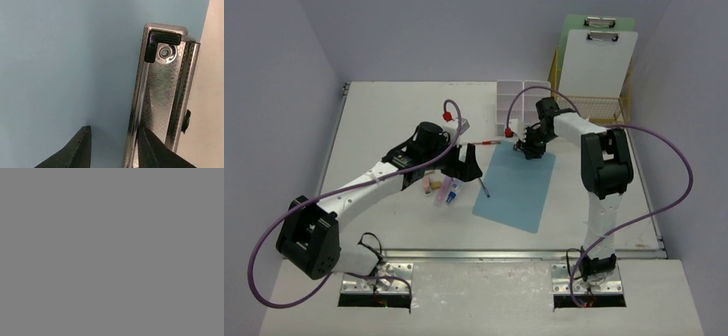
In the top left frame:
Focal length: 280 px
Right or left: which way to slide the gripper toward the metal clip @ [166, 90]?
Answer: right
